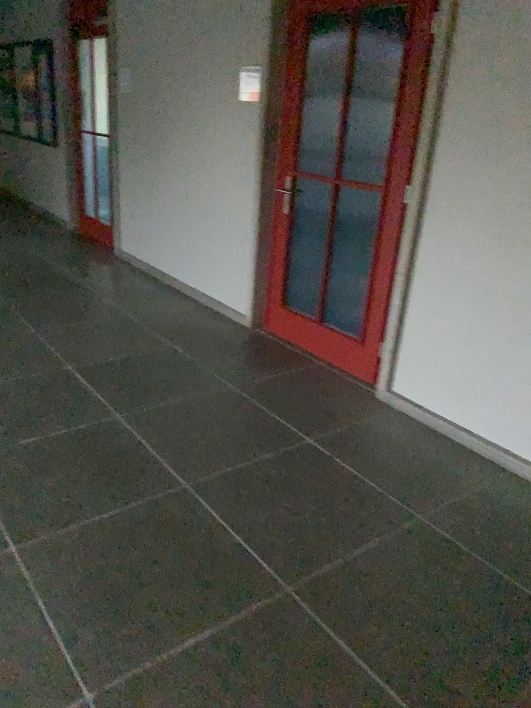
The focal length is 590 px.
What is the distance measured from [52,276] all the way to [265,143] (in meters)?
2.24

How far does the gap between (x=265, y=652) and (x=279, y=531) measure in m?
0.55

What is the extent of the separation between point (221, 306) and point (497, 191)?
2385mm

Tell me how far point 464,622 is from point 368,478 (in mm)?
801

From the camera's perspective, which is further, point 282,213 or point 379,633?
point 282,213

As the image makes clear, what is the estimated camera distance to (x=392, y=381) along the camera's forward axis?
324cm

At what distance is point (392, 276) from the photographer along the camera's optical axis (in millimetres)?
3066

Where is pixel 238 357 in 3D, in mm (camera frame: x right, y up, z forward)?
(-168, -67, 3711)

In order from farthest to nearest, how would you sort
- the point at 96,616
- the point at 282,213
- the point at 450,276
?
1. the point at 282,213
2. the point at 450,276
3. the point at 96,616

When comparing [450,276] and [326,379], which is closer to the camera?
[450,276]

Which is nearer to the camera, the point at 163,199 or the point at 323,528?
the point at 323,528

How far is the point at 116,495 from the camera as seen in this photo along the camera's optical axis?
234cm

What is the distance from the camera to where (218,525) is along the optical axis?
7.30 feet

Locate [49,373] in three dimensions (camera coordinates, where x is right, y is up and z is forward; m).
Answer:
(-1.20, -0.15, 3.29)

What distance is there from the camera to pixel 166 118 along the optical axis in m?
4.72

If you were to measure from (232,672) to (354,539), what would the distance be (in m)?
0.72

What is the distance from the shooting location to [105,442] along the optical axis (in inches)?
106

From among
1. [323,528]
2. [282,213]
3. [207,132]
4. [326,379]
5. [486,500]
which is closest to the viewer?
[323,528]

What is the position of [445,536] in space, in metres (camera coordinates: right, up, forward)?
(0.69, -0.72, 2.24)

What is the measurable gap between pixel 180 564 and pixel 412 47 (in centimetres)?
255

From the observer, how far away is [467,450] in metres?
2.83

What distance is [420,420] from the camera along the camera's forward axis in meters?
3.08

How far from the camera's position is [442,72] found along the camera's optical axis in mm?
2727
